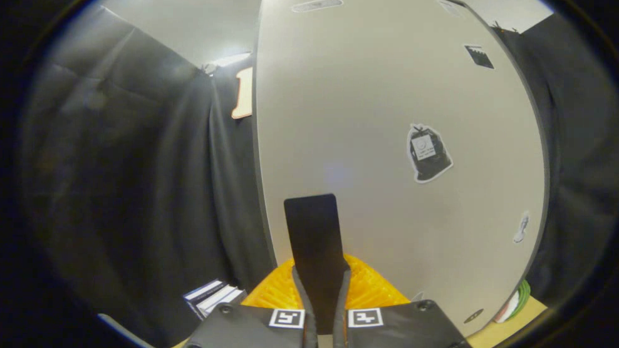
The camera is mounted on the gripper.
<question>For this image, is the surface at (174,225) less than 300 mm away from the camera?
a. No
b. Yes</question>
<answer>a. No</answer>
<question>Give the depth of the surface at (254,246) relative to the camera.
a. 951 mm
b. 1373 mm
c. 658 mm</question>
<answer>c. 658 mm</answer>
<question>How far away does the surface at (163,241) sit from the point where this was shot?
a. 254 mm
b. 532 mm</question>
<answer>b. 532 mm</answer>
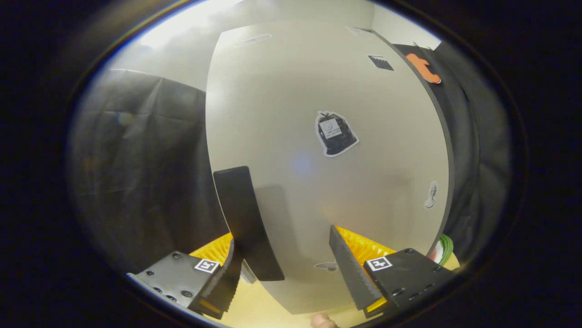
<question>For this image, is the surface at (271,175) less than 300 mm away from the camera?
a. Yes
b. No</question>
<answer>a. Yes</answer>
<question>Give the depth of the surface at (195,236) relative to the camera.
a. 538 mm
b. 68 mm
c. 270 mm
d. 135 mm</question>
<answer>a. 538 mm</answer>
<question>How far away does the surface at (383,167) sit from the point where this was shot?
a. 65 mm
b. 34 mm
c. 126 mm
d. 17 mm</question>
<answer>c. 126 mm</answer>
